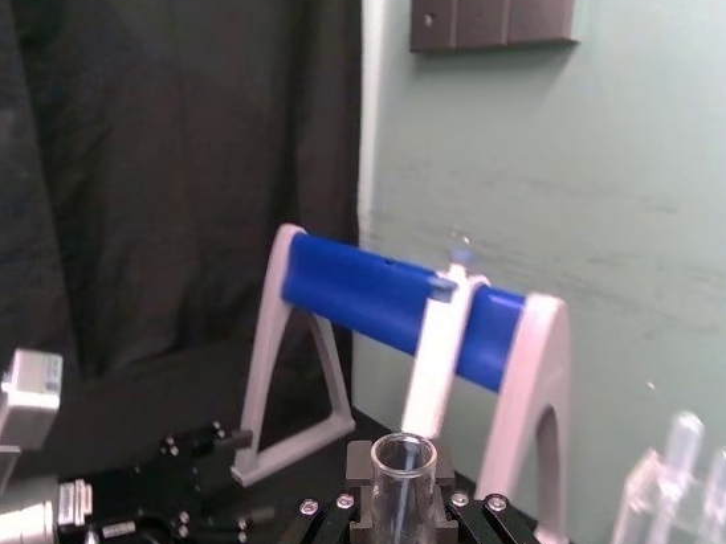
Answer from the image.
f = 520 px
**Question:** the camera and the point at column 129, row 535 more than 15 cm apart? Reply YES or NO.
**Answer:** YES

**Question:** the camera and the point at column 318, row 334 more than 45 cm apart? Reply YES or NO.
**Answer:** YES

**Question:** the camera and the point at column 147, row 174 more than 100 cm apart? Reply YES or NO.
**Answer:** NO

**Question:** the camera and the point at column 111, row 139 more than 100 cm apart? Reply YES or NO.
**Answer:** NO

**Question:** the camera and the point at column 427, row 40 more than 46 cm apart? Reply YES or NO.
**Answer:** YES

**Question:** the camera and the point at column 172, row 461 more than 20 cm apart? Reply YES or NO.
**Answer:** YES

